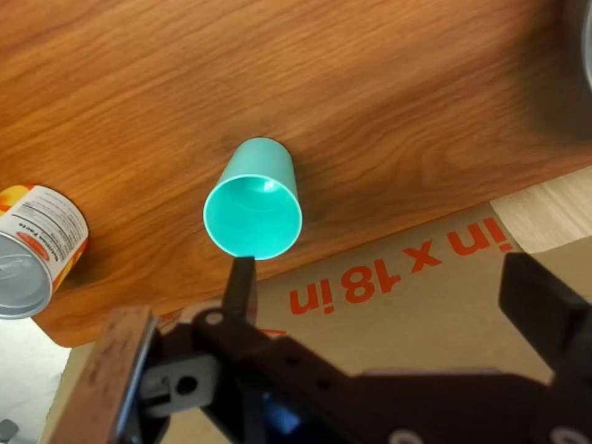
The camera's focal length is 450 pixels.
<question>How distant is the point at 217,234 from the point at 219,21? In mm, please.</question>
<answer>I get 113 mm.</answer>
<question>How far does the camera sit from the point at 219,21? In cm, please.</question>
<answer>Depth: 24.1 cm.</answer>
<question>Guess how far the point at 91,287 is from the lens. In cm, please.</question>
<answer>I'd estimate 33.4 cm.</answer>
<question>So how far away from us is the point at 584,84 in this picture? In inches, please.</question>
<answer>8.0 in.</answer>
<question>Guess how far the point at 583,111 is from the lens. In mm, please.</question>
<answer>Looks like 259 mm.</answer>
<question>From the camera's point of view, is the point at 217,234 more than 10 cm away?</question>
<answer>yes</answer>
